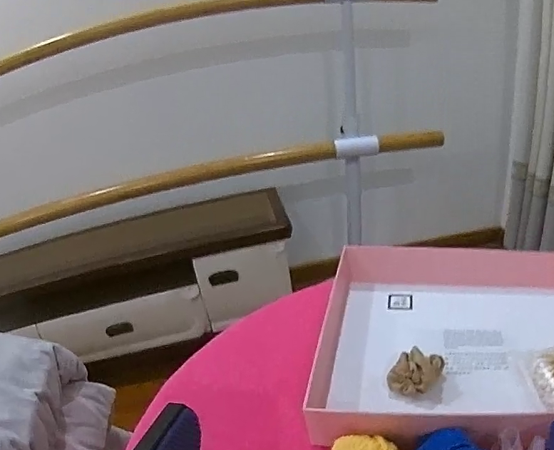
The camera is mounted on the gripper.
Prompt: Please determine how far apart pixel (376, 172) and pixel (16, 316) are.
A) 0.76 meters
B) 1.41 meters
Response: B

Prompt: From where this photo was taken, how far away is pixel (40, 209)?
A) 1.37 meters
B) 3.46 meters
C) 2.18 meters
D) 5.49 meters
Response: A

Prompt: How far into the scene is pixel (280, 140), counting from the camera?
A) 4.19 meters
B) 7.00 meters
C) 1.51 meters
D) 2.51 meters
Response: C

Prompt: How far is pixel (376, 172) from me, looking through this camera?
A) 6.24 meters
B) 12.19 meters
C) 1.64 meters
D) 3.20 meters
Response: C

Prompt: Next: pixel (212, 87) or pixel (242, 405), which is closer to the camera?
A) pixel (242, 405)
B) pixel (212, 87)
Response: A

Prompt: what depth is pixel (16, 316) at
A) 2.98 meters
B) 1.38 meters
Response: B

